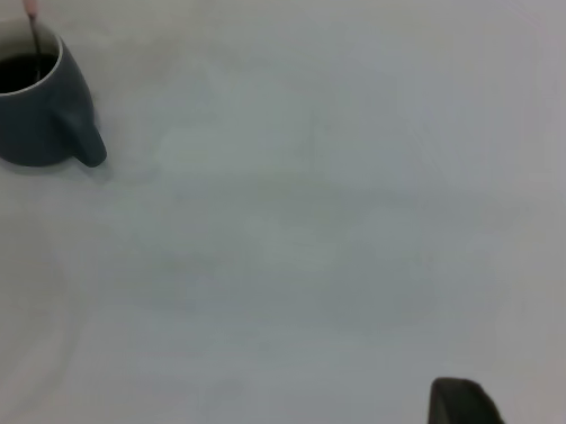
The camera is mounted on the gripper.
Q: From where this photo was taken, how far away is the surface at x=338, y=51? Answer in centimeters. Number only.
A: 65.0
Q: Work out how far the surface at x=558, y=142 is from the camera's viewpoint. Answer in centimeters. Number only.
A: 60.3
Q: Do you think the surface at x=66, y=91 or the surface at x=535, y=25 is closer to the camera?
A: surface at x=66, y=91
